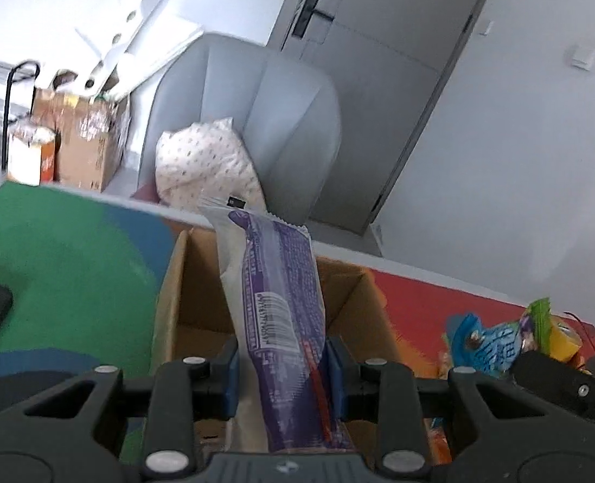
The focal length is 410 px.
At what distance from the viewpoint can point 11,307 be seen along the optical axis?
0.276 metres

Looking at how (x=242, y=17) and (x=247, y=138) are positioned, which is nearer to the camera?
(x=247, y=138)

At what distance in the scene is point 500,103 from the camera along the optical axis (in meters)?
1.386

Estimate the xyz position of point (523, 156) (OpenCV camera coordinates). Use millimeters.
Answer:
(786, -297, 1224)

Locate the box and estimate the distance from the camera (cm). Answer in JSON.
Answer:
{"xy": [353, 312], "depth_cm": 33.7}

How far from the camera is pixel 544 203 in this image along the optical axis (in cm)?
109.2

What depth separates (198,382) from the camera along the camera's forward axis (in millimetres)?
98

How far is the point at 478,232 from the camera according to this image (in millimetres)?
1375

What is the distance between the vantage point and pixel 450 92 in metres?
1.758

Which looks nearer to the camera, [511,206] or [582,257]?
[582,257]

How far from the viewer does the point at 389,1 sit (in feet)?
5.229

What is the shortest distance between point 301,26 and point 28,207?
1.595 meters

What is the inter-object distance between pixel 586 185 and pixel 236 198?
0.978m

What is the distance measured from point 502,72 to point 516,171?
48.4 centimetres

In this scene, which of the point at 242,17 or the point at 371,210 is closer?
the point at 242,17

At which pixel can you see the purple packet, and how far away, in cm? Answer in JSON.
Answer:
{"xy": [283, 312], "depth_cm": 13.5}

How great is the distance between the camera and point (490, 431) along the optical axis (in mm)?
64

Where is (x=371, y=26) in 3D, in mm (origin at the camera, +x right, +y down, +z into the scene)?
(345, -994, 1658)
